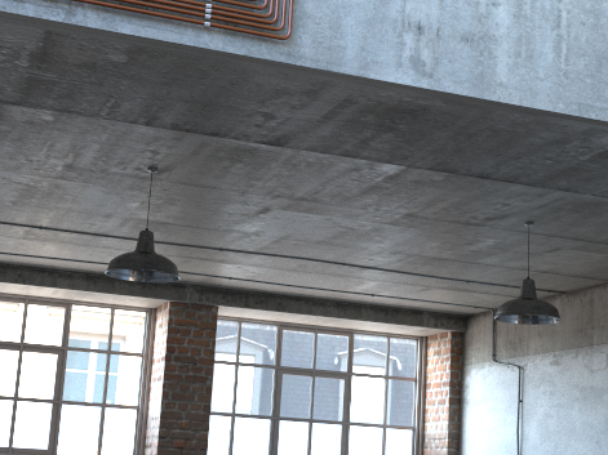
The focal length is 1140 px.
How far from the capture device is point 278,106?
490 cm

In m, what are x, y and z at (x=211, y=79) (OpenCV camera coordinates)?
(-0.37, -0.60, 4.61)

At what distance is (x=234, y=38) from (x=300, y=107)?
65 cm

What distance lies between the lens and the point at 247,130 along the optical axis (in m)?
5.28

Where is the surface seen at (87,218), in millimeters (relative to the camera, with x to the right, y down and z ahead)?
(-1808, -75, 9572)

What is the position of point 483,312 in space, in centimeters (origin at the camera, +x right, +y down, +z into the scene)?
(209, 99, 1332)

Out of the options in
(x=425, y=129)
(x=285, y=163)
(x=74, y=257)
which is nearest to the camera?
(x=425, y=129)

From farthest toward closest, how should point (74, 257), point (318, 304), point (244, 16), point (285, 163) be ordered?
point (318, 304) → point (74, 257) → point (285, 163) → point (244, 16)

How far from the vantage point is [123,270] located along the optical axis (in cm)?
788

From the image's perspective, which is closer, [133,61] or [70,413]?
[133,61]

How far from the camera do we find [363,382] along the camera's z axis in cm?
1404

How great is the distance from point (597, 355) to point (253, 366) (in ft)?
14.1

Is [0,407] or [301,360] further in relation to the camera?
[301,360]

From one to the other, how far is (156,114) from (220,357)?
8636mm

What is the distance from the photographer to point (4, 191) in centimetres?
880

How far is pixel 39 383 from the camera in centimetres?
1275

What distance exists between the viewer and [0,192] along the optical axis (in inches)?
348

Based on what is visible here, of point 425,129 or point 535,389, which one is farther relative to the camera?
point 535,389

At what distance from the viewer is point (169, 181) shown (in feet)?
26.8

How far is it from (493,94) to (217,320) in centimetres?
923

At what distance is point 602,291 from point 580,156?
6.01m

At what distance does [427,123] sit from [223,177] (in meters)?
3.19

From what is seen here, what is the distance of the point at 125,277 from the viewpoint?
311 inches
